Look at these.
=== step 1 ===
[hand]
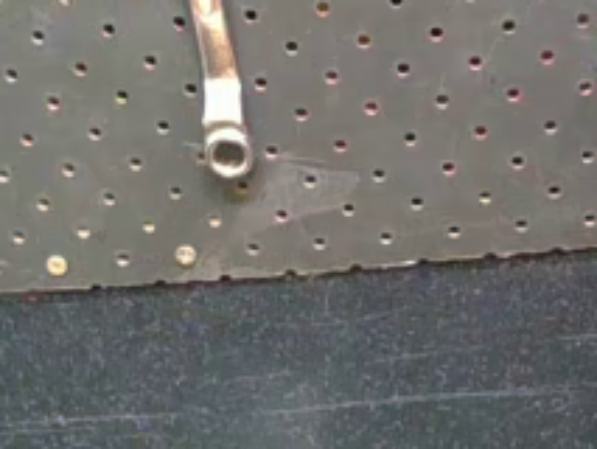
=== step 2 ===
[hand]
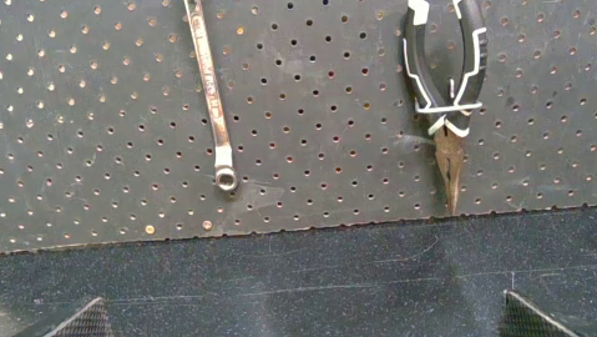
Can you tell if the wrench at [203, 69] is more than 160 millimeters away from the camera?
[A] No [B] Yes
B
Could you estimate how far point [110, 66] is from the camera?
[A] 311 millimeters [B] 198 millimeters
A
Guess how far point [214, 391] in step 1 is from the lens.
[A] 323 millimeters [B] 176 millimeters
A
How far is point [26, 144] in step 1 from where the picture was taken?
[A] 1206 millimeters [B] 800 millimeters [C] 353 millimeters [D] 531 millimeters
C
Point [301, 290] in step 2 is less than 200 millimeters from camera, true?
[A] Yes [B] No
B
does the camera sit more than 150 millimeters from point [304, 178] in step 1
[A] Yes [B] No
A
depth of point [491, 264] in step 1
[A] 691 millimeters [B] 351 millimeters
B
